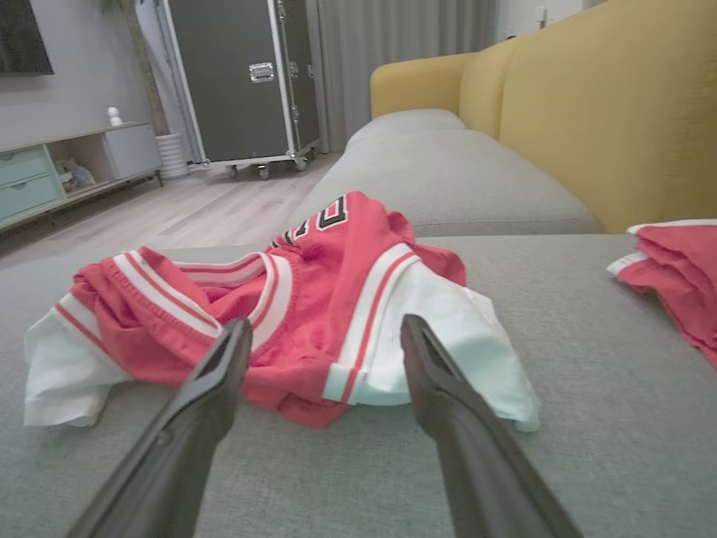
For the surface at (x=13, y=385) and the surface at (x=597, y=226), which is farther from the camera? The farther one is the surface at (x=597, y=226).
What's the camera depth reading for the surface at (x=118, y=149)? Around 8.1 feet.
What's the depth of the surface at (x=204, y=445) in this frame? Roughly 0.2 feet from the viewpoint.
Based on this photo, what's the distance between the surface at (x=442, y=123) and the surface at (x=204, y=445)? Around 6.6 feet, point to point.
Going by depth from the camera, is the surface at (x=463, y=107) the nearer one relative to the surface at (x=442, y=123)? Reply YES or NO. NO
